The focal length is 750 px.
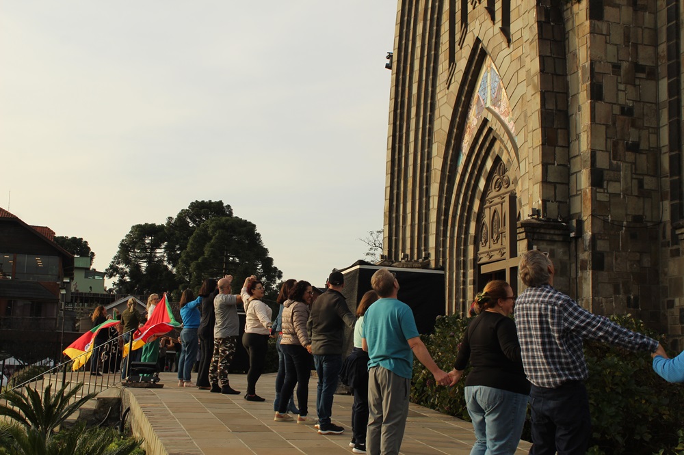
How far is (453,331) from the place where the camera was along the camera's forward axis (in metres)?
12.8

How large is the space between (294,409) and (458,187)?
10.2m

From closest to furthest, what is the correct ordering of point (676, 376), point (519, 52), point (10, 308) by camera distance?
point (676, 376)
point (519, 52)
point (10, 308)

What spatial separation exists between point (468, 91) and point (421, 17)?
13.6ft

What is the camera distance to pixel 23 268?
5428cm

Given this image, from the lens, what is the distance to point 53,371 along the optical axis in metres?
18.3

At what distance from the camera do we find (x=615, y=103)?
13.6m

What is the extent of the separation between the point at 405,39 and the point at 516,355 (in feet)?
60.7

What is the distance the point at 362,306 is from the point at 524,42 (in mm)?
9826

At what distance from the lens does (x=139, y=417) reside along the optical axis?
9.43 m

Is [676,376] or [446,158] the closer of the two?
[676,376]

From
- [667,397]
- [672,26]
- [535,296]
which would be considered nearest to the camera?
[535,296]

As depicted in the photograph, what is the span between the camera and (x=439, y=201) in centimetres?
1984

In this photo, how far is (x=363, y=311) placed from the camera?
7699 mm

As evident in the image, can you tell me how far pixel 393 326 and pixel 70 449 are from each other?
411cm

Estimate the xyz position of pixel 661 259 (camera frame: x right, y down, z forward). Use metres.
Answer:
(5.69, 0.57, 13.33)

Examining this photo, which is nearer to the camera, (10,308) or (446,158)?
(446,158)

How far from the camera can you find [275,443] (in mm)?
7848

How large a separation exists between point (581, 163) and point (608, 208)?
98cm

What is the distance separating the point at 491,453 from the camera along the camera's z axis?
5457mm

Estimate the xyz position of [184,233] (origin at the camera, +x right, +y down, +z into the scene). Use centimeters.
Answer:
(-1316, 54, 6238)

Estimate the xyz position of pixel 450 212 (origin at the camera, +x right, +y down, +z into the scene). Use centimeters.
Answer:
(281, -40, 1938)

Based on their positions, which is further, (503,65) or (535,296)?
(503,65)
